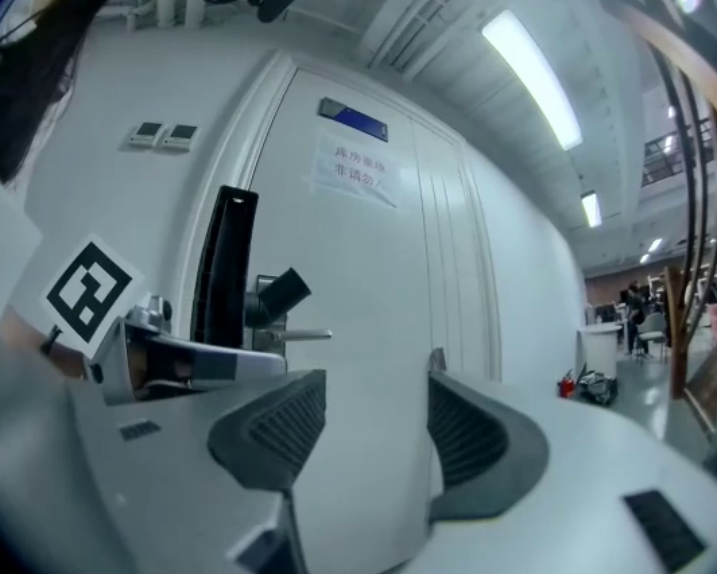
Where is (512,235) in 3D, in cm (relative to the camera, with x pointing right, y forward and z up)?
(95.9, 103.6, 30.9)

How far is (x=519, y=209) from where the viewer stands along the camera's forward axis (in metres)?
1.20

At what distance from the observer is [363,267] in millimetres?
541

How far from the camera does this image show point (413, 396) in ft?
1.81

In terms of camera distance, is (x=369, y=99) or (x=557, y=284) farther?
(x=557, y=284)

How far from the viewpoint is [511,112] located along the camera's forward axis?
958 millimetres

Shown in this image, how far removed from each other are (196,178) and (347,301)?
18.51 inches

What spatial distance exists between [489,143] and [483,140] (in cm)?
13.3

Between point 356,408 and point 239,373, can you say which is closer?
point 239,373

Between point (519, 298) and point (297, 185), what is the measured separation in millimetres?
1210

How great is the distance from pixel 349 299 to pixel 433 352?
12.79 inches

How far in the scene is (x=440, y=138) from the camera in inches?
32.98

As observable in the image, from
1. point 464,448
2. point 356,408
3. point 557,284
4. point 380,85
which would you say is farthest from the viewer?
point 557,284

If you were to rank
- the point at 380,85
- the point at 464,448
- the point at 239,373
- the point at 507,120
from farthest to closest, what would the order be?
the point at 507,120
the point at 380,85
the point at 239,373
the point at 464,448

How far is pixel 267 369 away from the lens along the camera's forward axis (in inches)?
6.31

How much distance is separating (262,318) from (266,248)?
0.902 feet

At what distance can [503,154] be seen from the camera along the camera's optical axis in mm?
1314

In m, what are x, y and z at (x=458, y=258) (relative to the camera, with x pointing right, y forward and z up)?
(0.394, 0.736, 0.110)

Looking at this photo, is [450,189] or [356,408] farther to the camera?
[450,189]

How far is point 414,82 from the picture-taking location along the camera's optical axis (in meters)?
0.89

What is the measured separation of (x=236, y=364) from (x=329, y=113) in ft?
2.53

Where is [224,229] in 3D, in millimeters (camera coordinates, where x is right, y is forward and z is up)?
(-149, 199, 60)

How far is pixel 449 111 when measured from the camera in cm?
99.2
